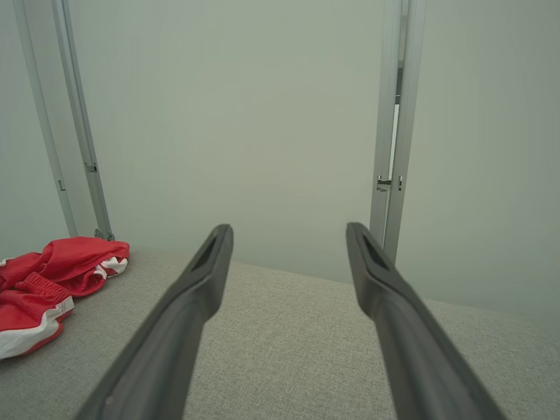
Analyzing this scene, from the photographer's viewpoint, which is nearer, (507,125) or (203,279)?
(203,279)

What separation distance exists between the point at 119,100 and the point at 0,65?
281mm

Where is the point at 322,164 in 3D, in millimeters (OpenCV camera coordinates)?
(100, -105, 661)

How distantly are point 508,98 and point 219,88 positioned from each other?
57.5 centimetres

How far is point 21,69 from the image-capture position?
72.3 cm

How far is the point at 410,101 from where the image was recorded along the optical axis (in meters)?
0.546

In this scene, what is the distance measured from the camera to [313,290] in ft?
1.463

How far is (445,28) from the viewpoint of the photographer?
19.22 inches

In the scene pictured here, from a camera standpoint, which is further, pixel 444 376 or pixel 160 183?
pixel 160 183

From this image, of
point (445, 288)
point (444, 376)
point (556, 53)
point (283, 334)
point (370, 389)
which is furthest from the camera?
point (445, 288)

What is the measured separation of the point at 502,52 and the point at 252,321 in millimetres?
587

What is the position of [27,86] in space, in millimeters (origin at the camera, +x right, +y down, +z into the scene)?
(-677, -331, 742)

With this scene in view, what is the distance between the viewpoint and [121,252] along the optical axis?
1.666ft

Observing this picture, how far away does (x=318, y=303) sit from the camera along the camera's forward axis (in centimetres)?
40.7

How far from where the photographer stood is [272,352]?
318 mm

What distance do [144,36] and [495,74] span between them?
2.498 ft

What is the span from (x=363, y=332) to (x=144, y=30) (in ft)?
2.645

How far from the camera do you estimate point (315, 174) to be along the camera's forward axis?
676mm

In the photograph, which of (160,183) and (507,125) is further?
(160,183)

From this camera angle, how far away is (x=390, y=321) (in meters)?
0.074

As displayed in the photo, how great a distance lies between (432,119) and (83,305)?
668 millimetres

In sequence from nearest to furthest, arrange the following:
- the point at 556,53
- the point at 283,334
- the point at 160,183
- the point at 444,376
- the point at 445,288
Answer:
the point at 444,376
the point at 283,334
the point at 556,53
the point at 445,288
the point at 160,183

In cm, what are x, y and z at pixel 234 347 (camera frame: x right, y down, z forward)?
(-5.2, 15.9, 33.3)
